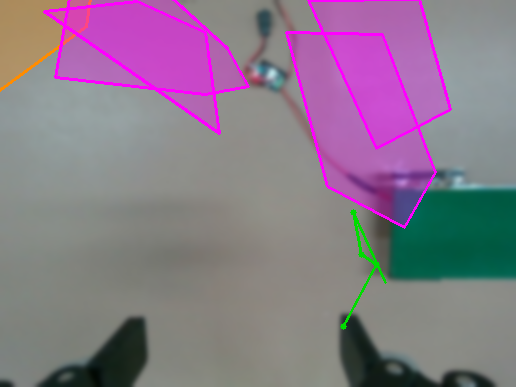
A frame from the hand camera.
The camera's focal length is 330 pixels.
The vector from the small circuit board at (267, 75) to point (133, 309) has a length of 51 cm.
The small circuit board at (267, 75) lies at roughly 55 cm from the camera.
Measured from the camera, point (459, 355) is 61 cm away.
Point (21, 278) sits 66 cm from the camera.
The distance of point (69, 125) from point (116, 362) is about 60 cm.
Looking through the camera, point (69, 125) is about 61 cm away.
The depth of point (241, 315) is 64 cm.
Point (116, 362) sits 12 cm from the camera.
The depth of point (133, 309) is 65 cm.
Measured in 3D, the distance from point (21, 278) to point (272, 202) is 53 cm.
